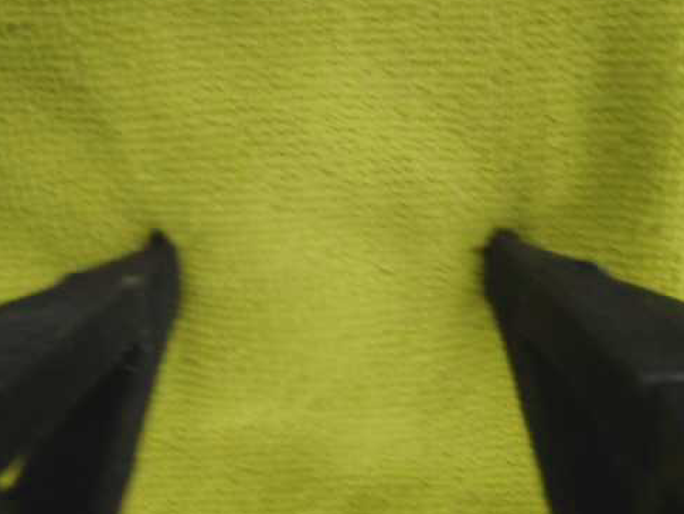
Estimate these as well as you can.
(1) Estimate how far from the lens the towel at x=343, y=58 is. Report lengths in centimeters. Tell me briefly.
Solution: The camera sees the towel at x=343, y=58 at a depth of 14.1 centimeters.
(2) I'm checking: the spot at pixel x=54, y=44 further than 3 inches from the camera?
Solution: yes
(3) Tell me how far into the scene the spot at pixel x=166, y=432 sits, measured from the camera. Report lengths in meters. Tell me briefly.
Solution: The spot at pixel x=166, y=432 sits 0.160 meters from the camera.
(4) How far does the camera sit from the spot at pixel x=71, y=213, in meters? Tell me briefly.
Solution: The distance between the lens and the spot at pixel x=71, y=213 is 0.148 meters.
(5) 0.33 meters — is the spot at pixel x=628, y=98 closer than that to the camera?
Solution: yes
